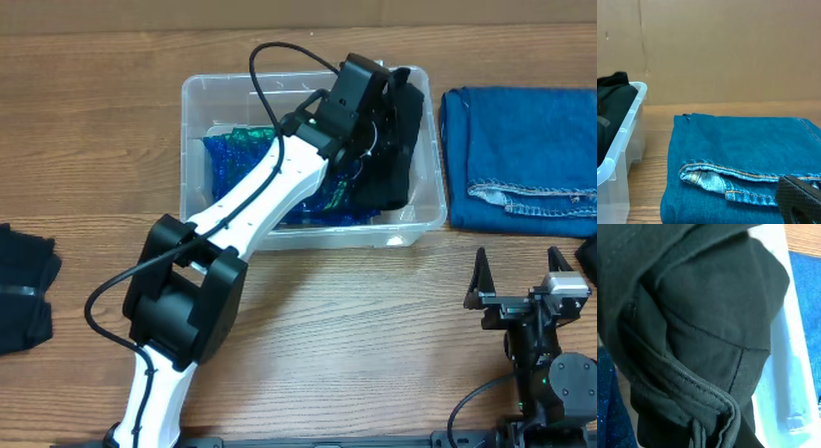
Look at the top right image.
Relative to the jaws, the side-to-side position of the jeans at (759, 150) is 12.7 cm to the right.
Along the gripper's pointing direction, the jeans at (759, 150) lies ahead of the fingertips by 20.8 cm.
